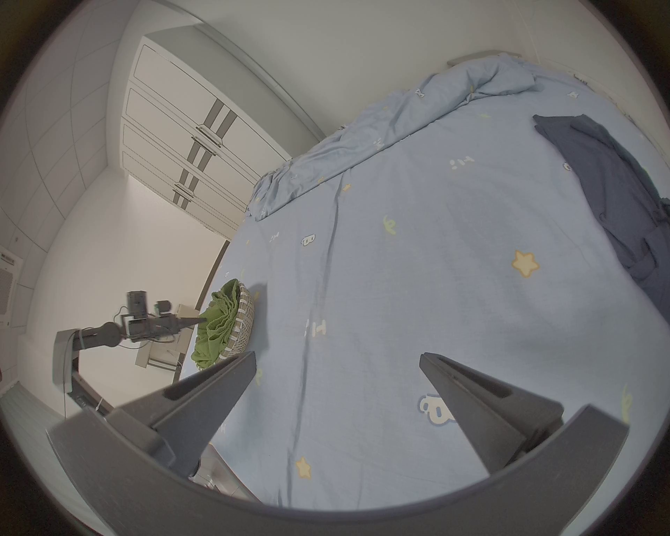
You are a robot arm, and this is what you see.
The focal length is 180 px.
<question>How much more depth does the spot at (181, 354) have than the spot at (445, 245) (centimeters)?</question>
<answer>200.1 cm</answer>
<question>Judging from the image, how far is the spot at (280, 326) from the spot at (419, 120) (centimeters)?</question>
<answer>68.0 cm</answer>
<question>Along the viewing direction, how far away is the spot at (323, 131) (centimeters)?</question>
<answer>135.6 cm</answer>
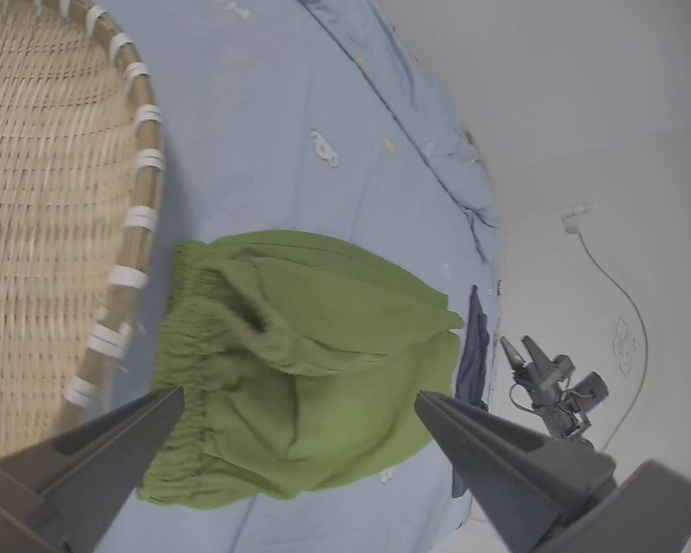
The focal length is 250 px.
<question>How much more depth does the spot at (425, 452) have than the spot at (101, 325) (centimeters)?</question>
<answer>36.6 cm</answer>
<question>Judging from the image, how far is the spot at (101, 325) from the spot at (361, 251) (centimeters)?</question>
<answer>25.7 cm</answer>
<question>Along the viewing direction, how far away is the spot at (148, 106) (centimeters)?</question>
<answer>8.0 cm</answer>
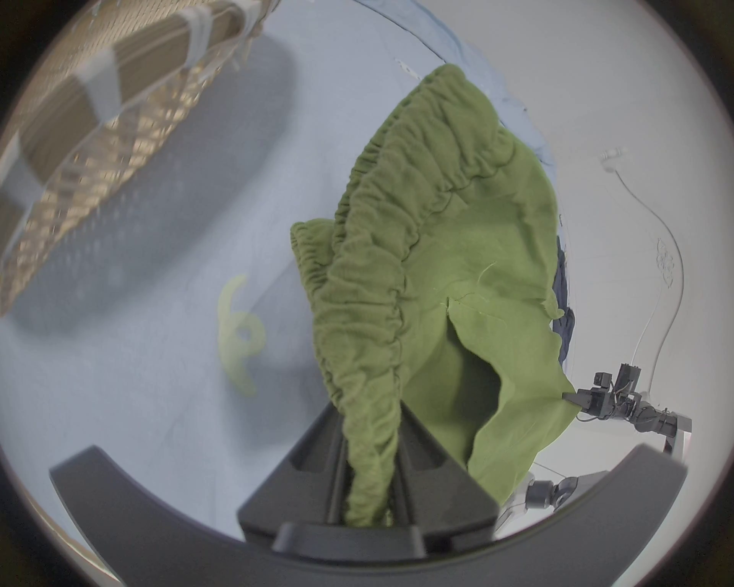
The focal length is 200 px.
<question>Judging from the image, how far is the spot at (262, 140) from the spot at (308, 128) (centimeters)?</question>
<answer>3.2 cm</answer>
<question>Along the viewing direction, how far away is the spot at (308, 128) (centimeters)?</question>
<answer>10.0 cm</answer>
